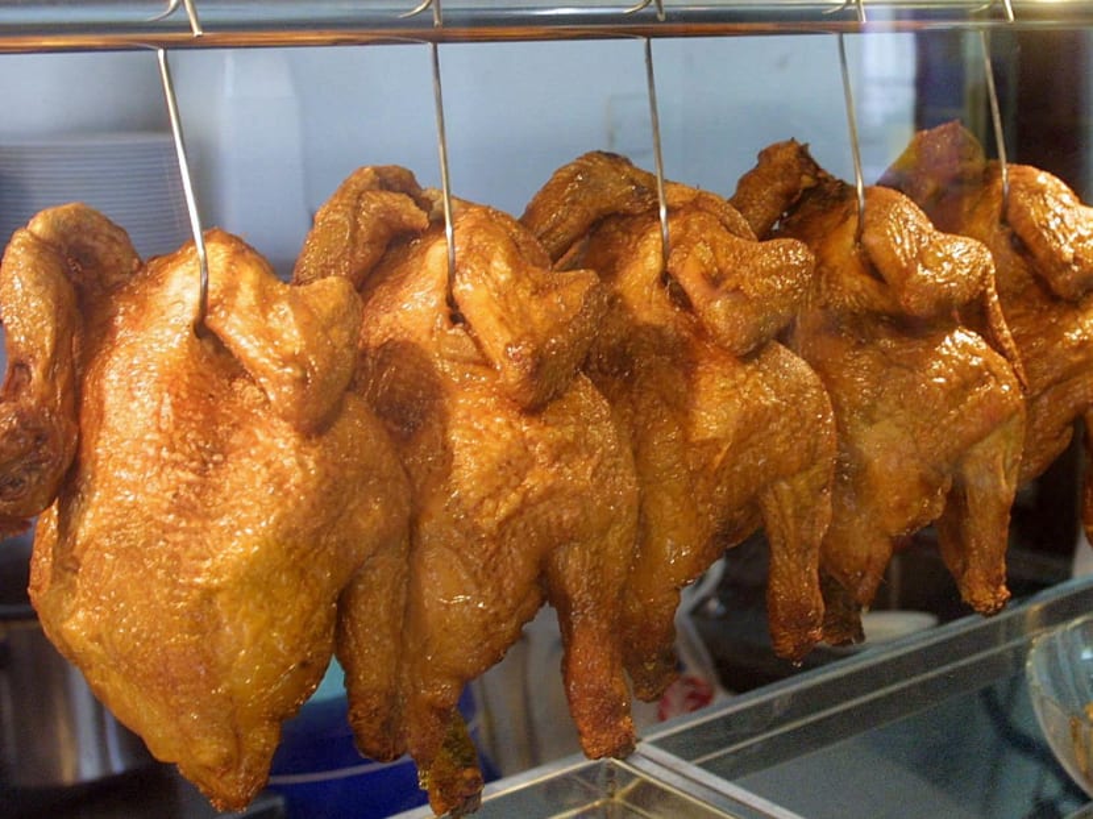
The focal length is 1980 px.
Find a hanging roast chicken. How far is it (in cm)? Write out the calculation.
Position in the image: (697, 394)
Edges: (626, 161), (784, 655)
Size in the image = √((784 - 626)² + (655 - 161)²) = 519 px
Real size ≈ 26.0 cm
Depth = focal length · real size / size in the image = 1980 · 26.0 / 519 = 99.2 cm
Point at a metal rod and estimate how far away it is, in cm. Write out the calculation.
Position in the image: (185, 183)
Edges: (163, 49), (203, 323)
Size in the image = √((203 - 163)² + (323 - 49)²) = 277 px
Real size ≈ 11.5 cm
Depth = focal length · real size / size in the image = 1980 · 11.5 / 277 = 82.2 cm
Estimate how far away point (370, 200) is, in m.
0.93
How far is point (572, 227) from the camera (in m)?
1.02
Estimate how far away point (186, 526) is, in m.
0.83
